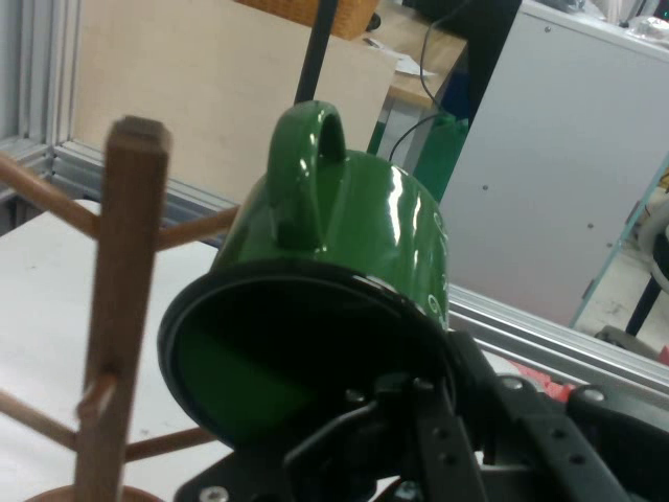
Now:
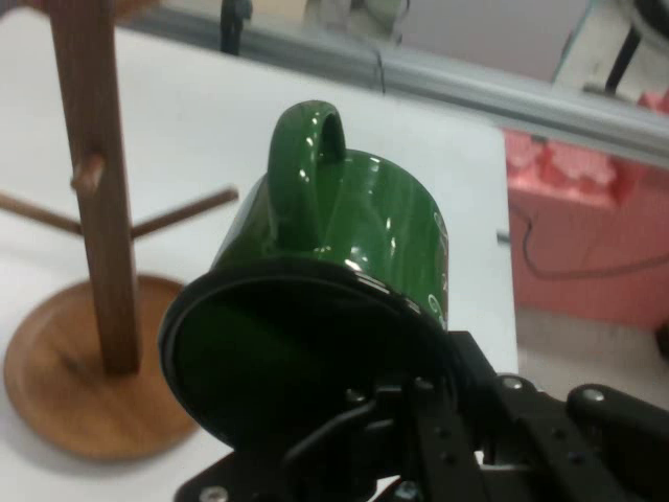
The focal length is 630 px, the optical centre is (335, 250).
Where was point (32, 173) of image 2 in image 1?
[47, 361]
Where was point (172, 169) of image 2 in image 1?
hidden
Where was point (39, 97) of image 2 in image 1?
[73, 286]
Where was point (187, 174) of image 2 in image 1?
hidden
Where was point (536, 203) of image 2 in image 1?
hidden
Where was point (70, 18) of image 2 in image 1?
[115, 247]
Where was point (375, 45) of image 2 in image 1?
hidden
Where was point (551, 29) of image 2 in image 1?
[572, 275]
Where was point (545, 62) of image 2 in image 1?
[565, 304]
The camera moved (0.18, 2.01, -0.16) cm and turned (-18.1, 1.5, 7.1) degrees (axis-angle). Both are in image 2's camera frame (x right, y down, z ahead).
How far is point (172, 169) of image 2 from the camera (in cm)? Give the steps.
Same point in image 1: hidden, so can't triangulate
Depth ≈ 61.9 cm
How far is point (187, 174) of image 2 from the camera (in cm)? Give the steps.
Same point in image 1: hidden, so can't triangulate
Depth ≈ 62.0 cm
